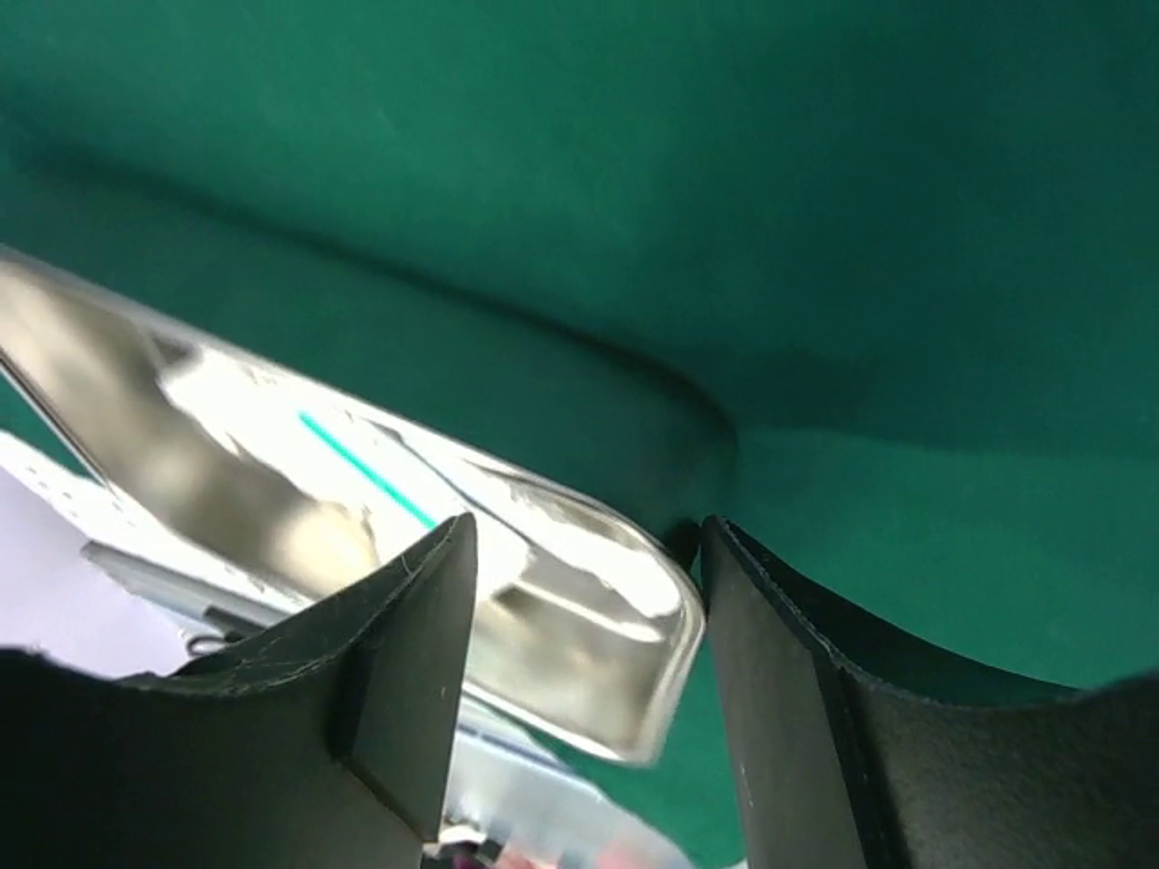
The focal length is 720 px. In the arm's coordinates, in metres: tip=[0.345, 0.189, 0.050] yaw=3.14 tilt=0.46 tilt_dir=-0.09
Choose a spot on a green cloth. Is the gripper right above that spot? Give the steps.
Green cloth: at (799, 267)
Where the gripper would land: (657, 417)
Gap right in the picture ≈ 0.024 m
Gap up in the picture ≈ 0.051 m
Picture right, in the arm's axes = (cos(yaw), sin(yaw)) = (cos(3.14), sin(3.14)) = (-1.000, 0.002)
Picture up, in the arm's axes = (-sin(yaw), cos(yaw)) = (-0.002, -1.000)
Move = gap right × picture right + gap up × picture up = 0.024 × (-1.000, 0.002) + 0.051 × (-0.002, -1.000) = (-0.024, -0.051) m
Goal = tip + move = (0.345, 0.189) + (-0.024, -0.051) = (0.321, 0.138) m
Distance to move = √((-0.024)² + (-0.051)²) = 0.056 m
Lined up (within 0.02 m)? 0.056 ≥ 0.02, so no
